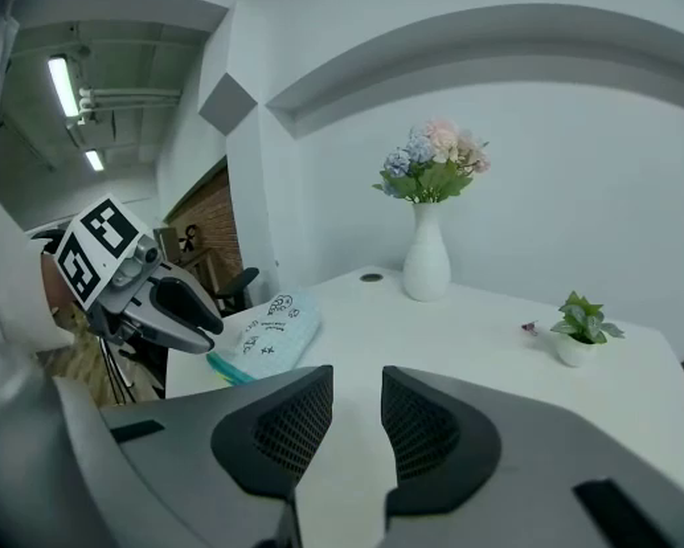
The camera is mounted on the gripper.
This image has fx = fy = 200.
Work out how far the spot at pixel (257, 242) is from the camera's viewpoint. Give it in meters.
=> The depth is 0.94 meters.
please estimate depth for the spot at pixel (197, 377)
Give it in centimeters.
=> It's roughly 26 centimeters from the lens.
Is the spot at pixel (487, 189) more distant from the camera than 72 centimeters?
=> no
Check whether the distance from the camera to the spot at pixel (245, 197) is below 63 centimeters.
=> no
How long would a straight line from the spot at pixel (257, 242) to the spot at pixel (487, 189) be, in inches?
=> I get 38 inches.
